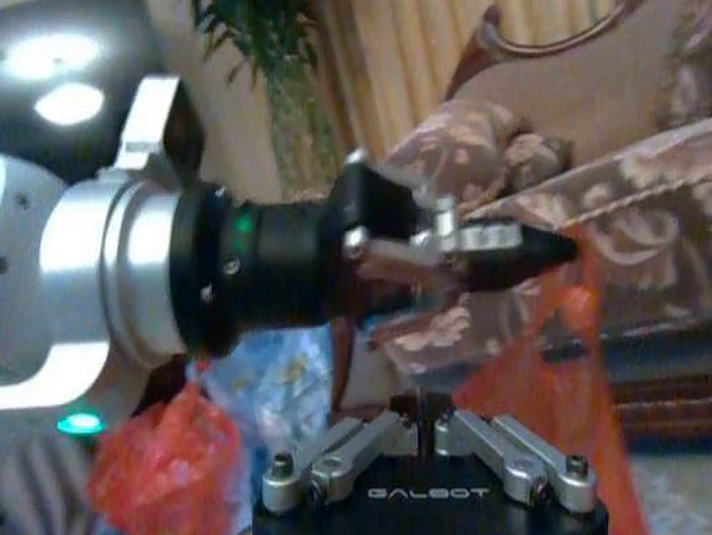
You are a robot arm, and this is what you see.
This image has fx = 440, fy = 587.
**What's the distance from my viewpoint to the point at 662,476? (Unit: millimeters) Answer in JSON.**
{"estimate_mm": 793}

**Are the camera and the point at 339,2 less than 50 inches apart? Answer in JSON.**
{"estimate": false}

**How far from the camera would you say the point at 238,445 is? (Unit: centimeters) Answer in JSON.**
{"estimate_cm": 123.7}

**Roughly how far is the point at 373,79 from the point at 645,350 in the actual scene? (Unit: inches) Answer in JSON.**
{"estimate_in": 84.9}

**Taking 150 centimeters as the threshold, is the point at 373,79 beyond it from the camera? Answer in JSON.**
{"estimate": true}

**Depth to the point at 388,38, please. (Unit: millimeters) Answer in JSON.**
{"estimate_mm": 2518}

